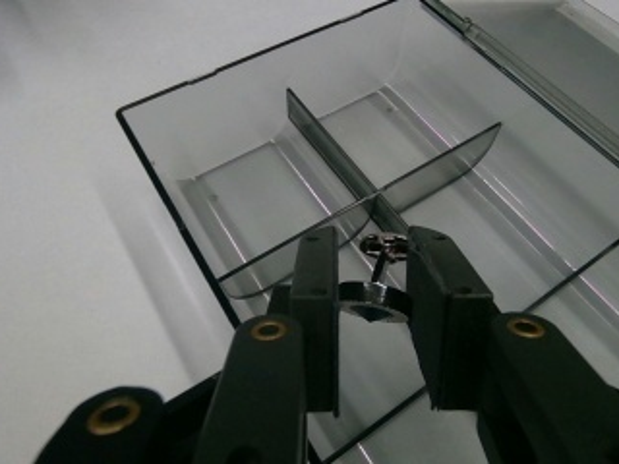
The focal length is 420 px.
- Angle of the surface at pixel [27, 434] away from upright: 90 deg
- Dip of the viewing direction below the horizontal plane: 61 deg
